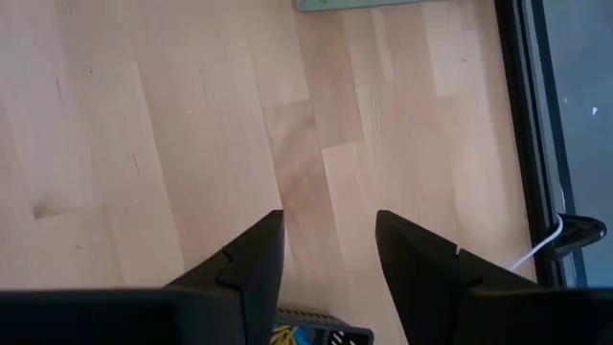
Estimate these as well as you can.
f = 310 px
3D dist the spot at pixel (239, 199) to the spot at pixel (412, 280)	215 mm
depth reading for the spot at pixel (465, 259)	71 mm
farther from lens, the spot at pixel (113, 101) or the spot at pixel (412, 280)	The spot at pixel (113, 101)
